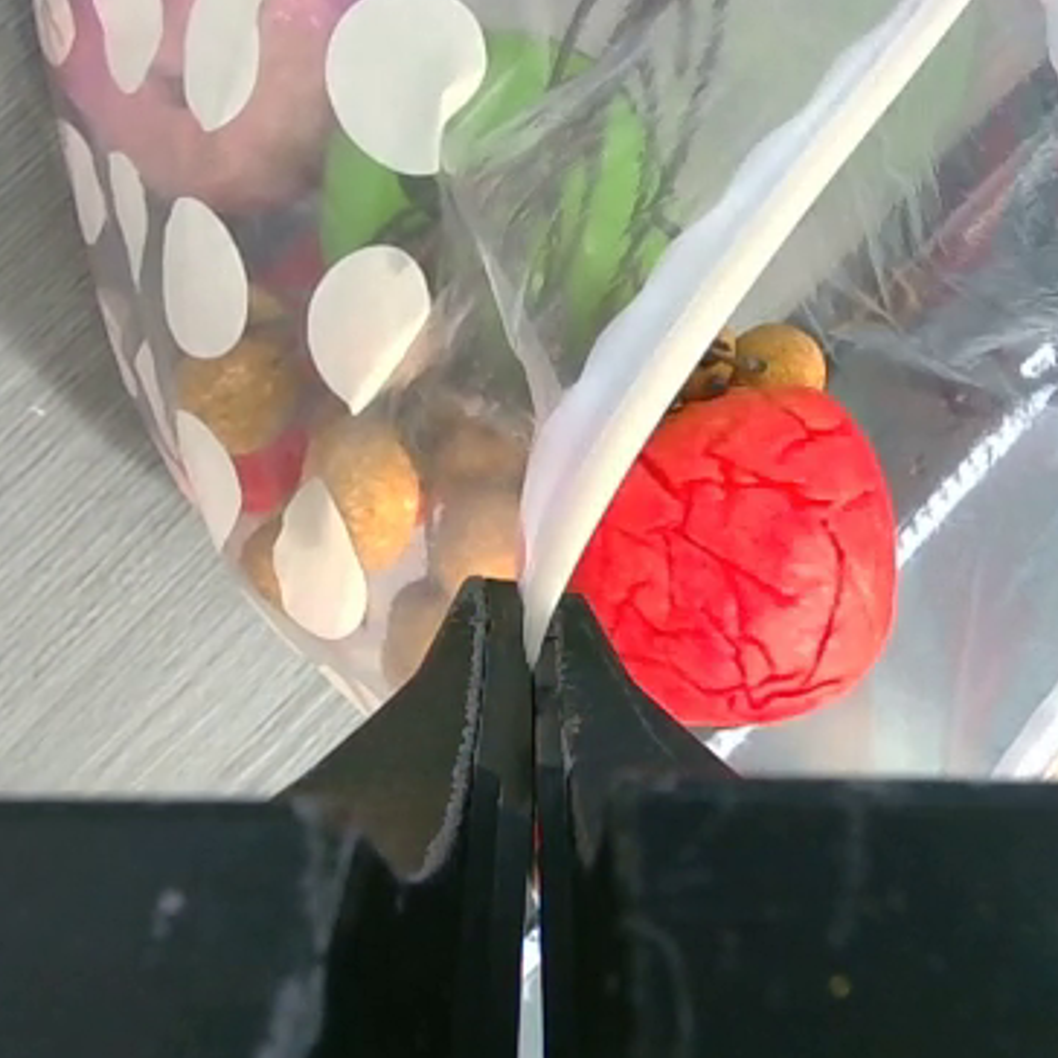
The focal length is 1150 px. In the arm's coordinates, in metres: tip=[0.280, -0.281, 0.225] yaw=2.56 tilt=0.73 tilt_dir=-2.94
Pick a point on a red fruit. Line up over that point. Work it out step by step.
Red fruit: pixel (739, 568)
Going straight down, the gripper lands at: (121, 282)
Gap right in the picture ≈ 0.055 m
Gap up in the picture ≈ -0.019 m
Picture right, in the arm's axes = (cos(yaw), sin(yaw)) = (cos(2.56), sin(2.56)) = (-0.836, 0.549)
Picture up, in the arm's axes = (-sin(yaw), cos(yaw)) = (-0.549, -0.836)
Move = gap right * picture right + gap up * picture up = 0.055 * (-0.836, 0.549) + (-0.019) * (-0.549, -0.836) = (-0.036, 0.046) m
New position = tip + move = (0.280, -0.281) + (-0.036, 0.046) = (0.244, -0.235) m
Distance to move = sqrt((-0.036)^2 + 0.046^2) = 0.058 m
Lined up before moving (within 0.02 m)? 0.058 >= 0.02, so no
